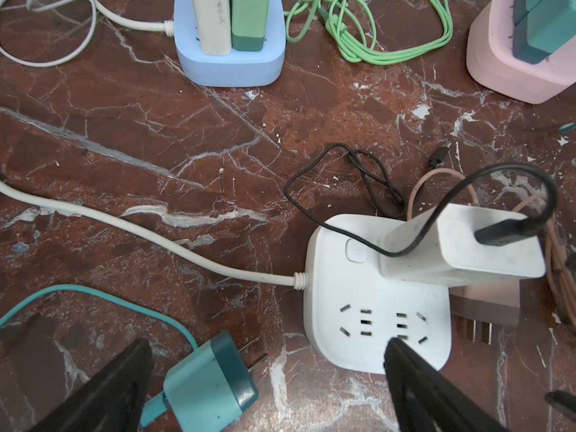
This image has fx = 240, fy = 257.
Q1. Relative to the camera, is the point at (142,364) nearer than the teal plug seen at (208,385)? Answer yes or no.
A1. yes

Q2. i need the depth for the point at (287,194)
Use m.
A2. 0.209

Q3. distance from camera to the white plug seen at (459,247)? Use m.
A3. 0.126

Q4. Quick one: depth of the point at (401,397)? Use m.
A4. 0.087

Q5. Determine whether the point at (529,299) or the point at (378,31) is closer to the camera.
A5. point at (529,299)

